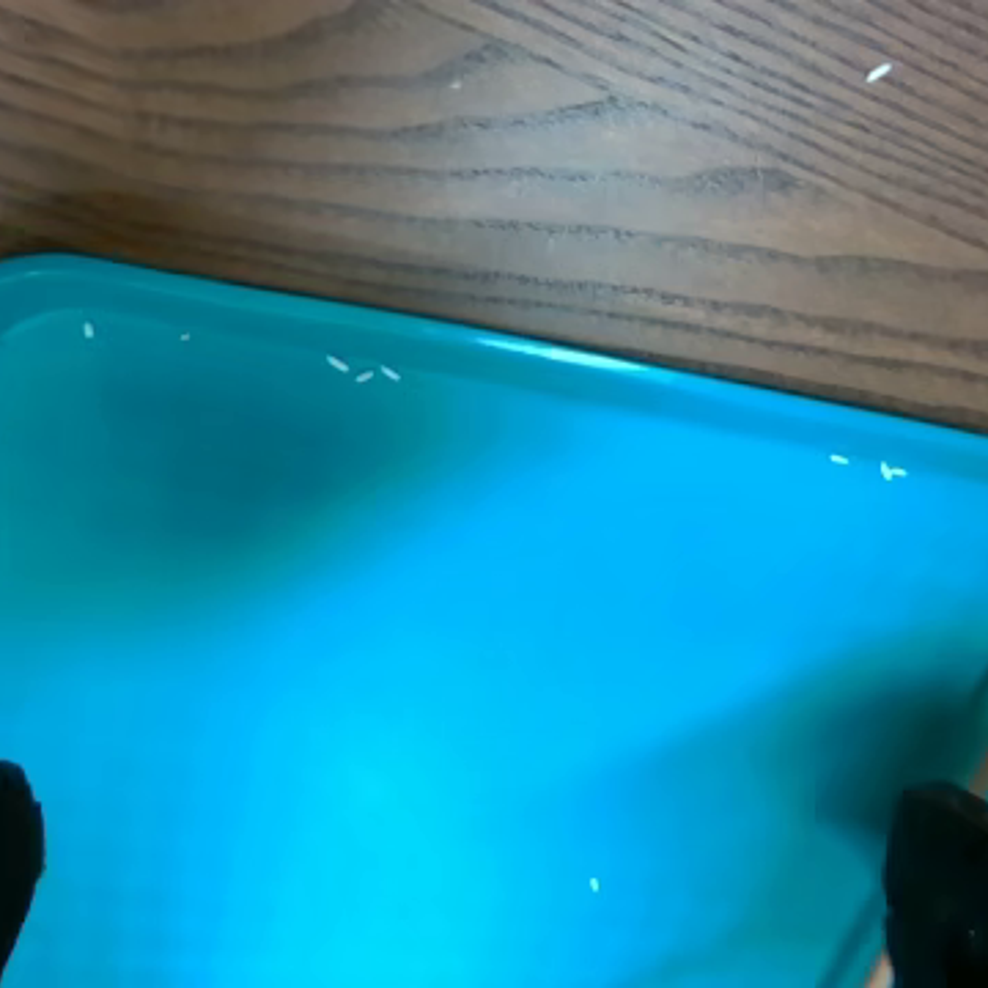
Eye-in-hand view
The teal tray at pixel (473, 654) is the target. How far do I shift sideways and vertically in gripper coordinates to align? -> Right: 3 millimeters, down: 92 millimeters.
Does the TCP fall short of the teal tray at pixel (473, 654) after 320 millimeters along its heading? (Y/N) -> N.
